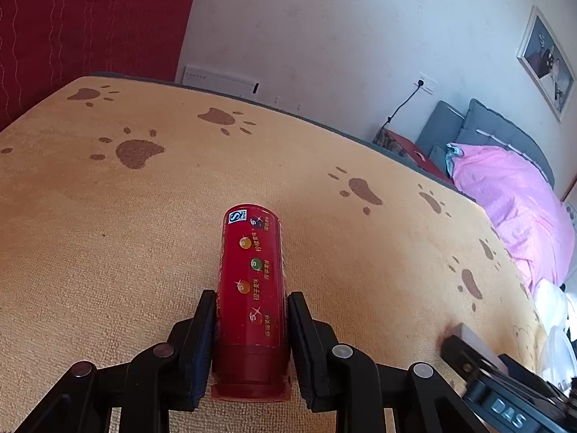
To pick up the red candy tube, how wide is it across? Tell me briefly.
0.028 metres, roughly.

